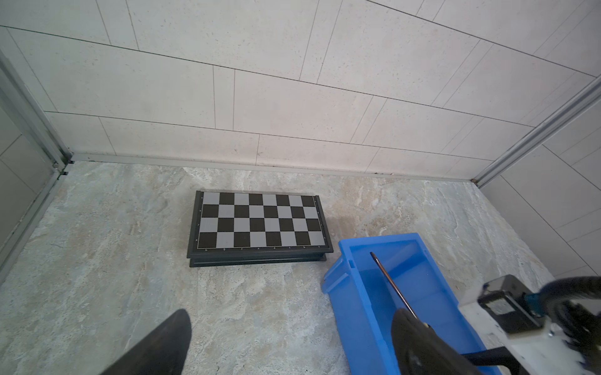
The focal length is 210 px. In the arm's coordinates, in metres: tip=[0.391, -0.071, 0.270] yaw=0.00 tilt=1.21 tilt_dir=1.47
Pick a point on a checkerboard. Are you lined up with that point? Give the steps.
Checkerboard: pixel (260, 220)
Going straight down, the gripper lands at: (248, 366)
Error right in the image ~ -0.009 m, ignoring height (the point only appears right of the landing spot because of the viewpoint)
Error up in the image ~ 0.193 m
Image right, in the arm's axes = (cos(yaw), sin(yaw)) = (cos(0.00), sin(0.00)) = (1.000, 0.000)
Image up, in the arm's axes = (-sin(yaw), cos(yaw)) = (0.000, 1.000)
Move = error right * image right + error up * image up = -0.009 * (1.000, 0.000) + 0.193 * (0.000, 1.000) = (-0.009, 0.193) m
Target = tip + move = (0.391, -0.071) + (-0.009, 0.193) = (0.382, 0.122) m
Length of the move = sqrt((-0.009)**2 + 0.193**2) = 0.193 m
Lined up (within 0.02 m)? 0.193 >= 0.02, so no
